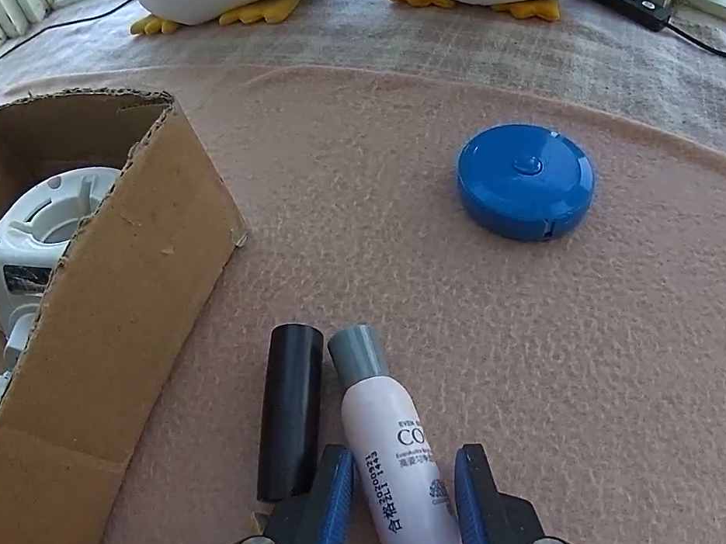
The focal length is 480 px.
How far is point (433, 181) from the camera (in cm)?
17.5
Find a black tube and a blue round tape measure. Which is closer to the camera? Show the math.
Black tube: at (293, 365), depth: about 13.3 cm
Blue round tape measure: at (522, 179), depth: about 15.5 cm
Comparison: 13.3 < 15.5
Closer to the camera: black tube
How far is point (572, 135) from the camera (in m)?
0.179
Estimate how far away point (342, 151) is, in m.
0.187
